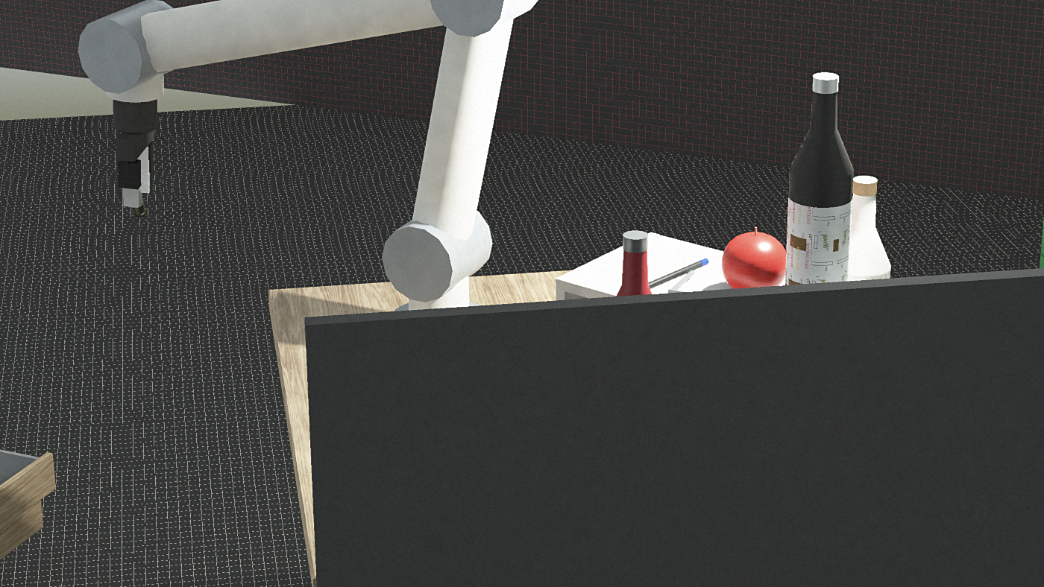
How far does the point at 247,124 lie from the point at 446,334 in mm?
5026

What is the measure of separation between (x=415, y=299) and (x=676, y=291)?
416 millimetres

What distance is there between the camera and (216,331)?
559.6 cm

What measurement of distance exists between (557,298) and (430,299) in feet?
0.778

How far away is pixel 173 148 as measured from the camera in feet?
22.657

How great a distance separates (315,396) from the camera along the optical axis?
2.187 m

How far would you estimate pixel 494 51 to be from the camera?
296.9 centimetres

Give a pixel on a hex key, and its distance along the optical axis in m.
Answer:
[681,283], 2.894 m

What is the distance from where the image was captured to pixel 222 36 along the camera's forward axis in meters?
3.124

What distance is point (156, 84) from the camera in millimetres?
3249

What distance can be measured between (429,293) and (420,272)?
3.1 cm

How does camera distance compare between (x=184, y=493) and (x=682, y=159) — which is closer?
(x=184, y=493)

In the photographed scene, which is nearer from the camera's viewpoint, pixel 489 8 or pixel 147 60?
pixel 489 8

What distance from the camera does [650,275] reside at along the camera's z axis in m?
2.934

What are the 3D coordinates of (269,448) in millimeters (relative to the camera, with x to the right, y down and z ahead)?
(-548, 336, 4989)

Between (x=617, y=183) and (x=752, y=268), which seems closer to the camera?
(x=752, y=268)

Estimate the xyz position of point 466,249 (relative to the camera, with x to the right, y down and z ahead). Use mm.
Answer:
(-75, -60, 3102)

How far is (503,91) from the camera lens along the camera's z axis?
22.940 ft
